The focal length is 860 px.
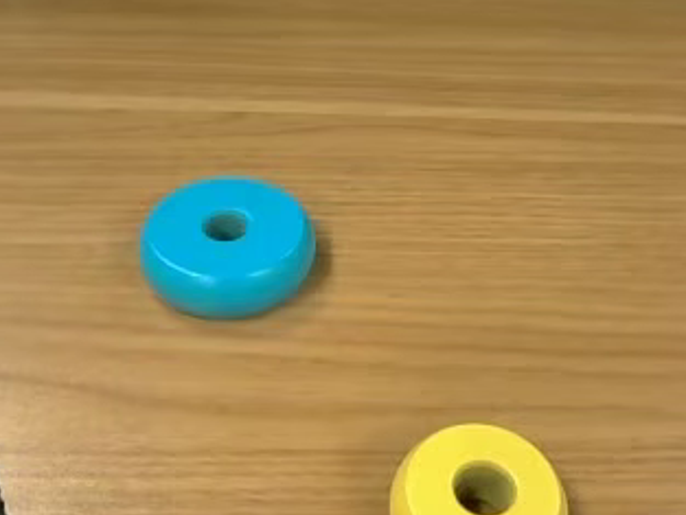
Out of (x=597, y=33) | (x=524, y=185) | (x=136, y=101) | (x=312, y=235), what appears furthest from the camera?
(x=597, y=33)

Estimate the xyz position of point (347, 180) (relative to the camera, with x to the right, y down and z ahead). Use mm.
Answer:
(2, -34, 370)

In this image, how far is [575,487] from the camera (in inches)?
10.25

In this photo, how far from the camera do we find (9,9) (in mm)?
474

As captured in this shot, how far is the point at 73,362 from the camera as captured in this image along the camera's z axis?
0.291 metres

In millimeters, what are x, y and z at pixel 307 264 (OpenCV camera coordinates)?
(-12, 2, 314)

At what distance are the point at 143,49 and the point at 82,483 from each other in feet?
0.848

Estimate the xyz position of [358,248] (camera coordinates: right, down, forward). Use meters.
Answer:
(0.007, -0.004, 0.338)

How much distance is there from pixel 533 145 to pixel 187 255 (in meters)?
0.178

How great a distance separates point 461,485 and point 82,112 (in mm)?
257

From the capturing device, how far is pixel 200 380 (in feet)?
0.941

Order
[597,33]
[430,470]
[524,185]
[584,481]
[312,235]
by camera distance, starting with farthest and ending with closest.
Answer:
[597,33] > [524,185] > [312,235] > [584,481] > [430,470]

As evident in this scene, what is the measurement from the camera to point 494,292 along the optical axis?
1.055 ft

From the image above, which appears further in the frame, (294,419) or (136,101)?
(136,101)

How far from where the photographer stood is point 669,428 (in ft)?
0.909

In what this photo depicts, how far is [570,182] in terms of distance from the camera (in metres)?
0.374

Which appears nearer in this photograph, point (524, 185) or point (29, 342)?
point (29, 342)

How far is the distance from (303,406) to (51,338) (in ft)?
0.296

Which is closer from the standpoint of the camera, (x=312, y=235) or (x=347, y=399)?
(x=347, y=399)

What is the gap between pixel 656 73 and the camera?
45.1cm

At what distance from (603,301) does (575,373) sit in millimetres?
40

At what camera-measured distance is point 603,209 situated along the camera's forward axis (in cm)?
36.1

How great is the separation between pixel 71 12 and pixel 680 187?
0.337m
